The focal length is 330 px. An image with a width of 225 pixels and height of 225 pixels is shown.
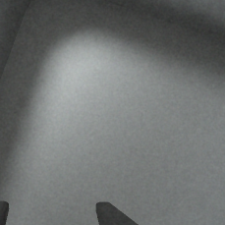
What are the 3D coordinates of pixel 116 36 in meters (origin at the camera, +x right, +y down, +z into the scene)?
(0.002, -0.060, 0.267)

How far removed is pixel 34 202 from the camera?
0.810ft

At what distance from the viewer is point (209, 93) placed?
27.8 cm

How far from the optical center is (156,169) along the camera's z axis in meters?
0.266

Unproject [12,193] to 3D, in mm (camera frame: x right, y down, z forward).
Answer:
(-78, 64, 244)

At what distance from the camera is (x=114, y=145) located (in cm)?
26.1

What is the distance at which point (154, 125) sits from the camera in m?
0.268

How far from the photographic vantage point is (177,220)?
26.6 cm

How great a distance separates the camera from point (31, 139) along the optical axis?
249mm

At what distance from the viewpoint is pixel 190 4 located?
0.784 ft
